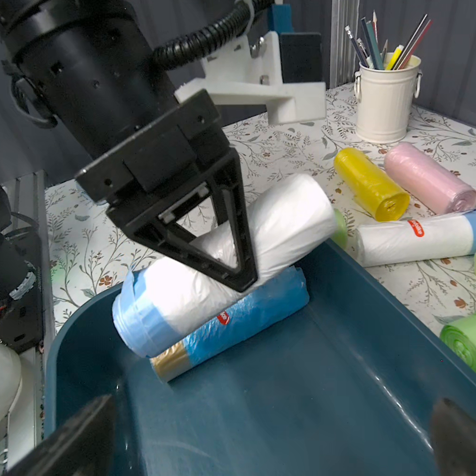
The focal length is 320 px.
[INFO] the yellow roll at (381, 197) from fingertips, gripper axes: 13.0 cm right, 4.9 cm down and 31.7 cm forward.
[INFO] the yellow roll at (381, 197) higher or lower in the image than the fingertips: Higher.
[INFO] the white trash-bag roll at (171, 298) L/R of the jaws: Left.
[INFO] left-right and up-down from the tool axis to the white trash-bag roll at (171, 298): 6.2 cm left and 2.6 cm down.
